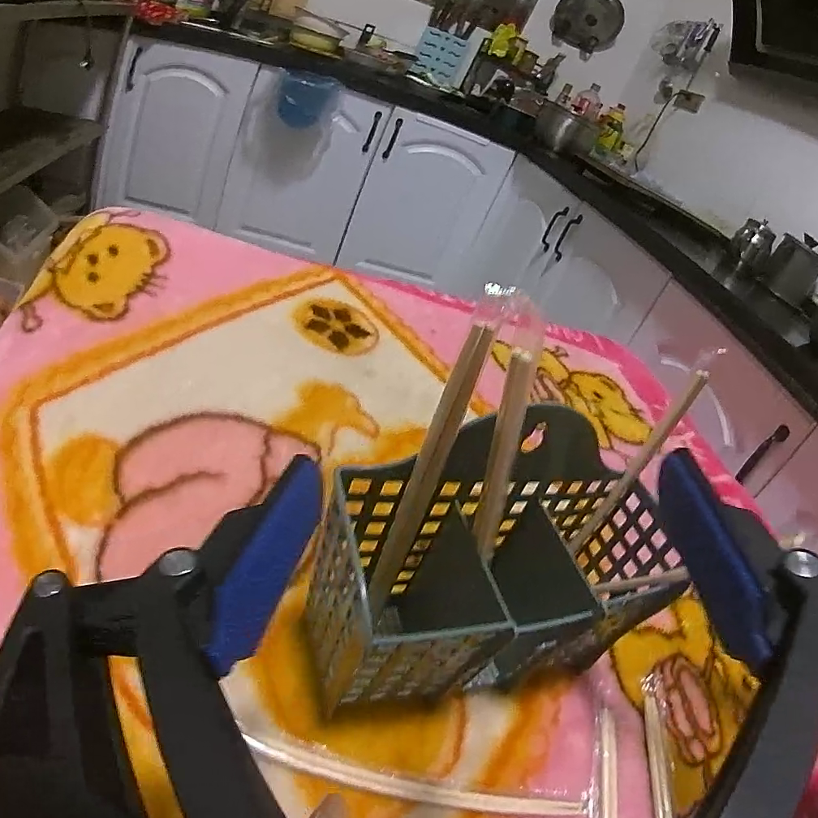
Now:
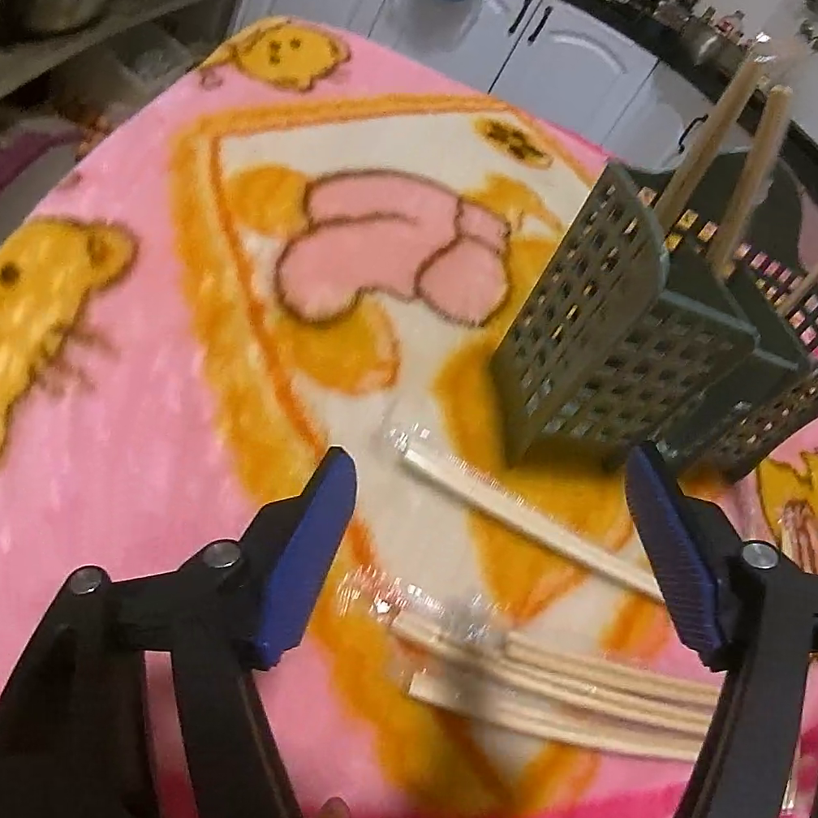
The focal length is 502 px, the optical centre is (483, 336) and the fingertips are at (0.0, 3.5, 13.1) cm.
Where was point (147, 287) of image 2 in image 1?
out of view
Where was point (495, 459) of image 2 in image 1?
[311, 721]
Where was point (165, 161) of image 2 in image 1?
out of view
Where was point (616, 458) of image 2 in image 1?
[433, 696]
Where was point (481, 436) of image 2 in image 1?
[295, 702]
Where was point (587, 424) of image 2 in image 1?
[381, 692]
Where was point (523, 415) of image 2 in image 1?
[324, 686]
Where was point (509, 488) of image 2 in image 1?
[326, 748]
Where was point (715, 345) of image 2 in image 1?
[472, 640]
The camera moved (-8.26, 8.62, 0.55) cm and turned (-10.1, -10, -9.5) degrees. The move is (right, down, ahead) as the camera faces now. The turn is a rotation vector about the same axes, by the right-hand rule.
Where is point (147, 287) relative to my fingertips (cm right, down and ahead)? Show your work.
Match in image 1: out of view, so can't triangulate
Estimated depth ≈ 19.0 cm
Right of the camera ≈ -15.3 cm
Down from the camera ≈ -2.2 cm
Offset = (right, down, depth) - fingertips = (-15.3, -2.2, 19.0) - (0.0, 3.5, 13.1) = (-15.3, -5.7, 5.9) cm
Between the fingers? no
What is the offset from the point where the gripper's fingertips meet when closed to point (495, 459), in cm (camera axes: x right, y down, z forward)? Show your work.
Match in image 1: (311, 721)
Lens distortion: too large to triangulate
Estimated depth ≈ 22.1 cm
Right of the camera = (x - centre x) · depth / focal length = (495 - 483) · 22.1 / 502 = 0.5 cm
Down from the camera = (y - centre y) · depth / focal length = (459 - 336) · 22.1 / 502 = 5.4 cm
Offset = (right, down, depth) - fingertips = (0.5, 5.4, 22.1) - (0.0, 3.5, 13.1) = (0.5, 1.9, 9.0) cm
Between the fingers? no
